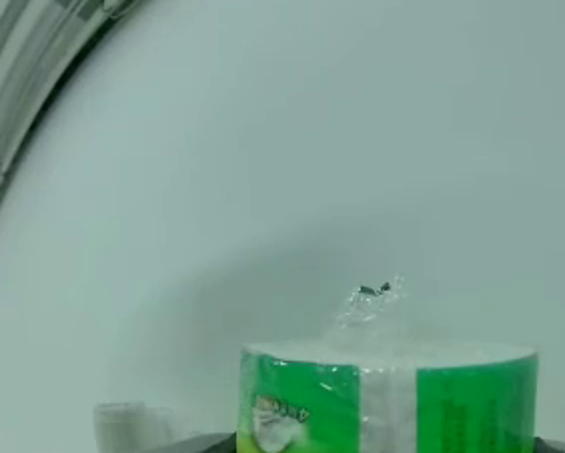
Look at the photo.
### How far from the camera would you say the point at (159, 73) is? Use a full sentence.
The distance between the lens and the point at (159, 73) is 19.5 inches.

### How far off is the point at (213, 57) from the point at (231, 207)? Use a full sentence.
A string stretched from the point at (231, 207) to the point at (213, 57) would measure 9.9 inches.

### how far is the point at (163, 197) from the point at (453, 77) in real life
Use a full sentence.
Going straight from the point at (453, 77) to the point at (163, 197) covers 11.9 inches.

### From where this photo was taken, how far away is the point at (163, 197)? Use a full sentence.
The point at (163, 197) appears at a camera distance of 13.7 inches.

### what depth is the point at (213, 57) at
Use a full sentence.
In this image, the depth of the point at (213, 57) is roughly 15.9 inches.

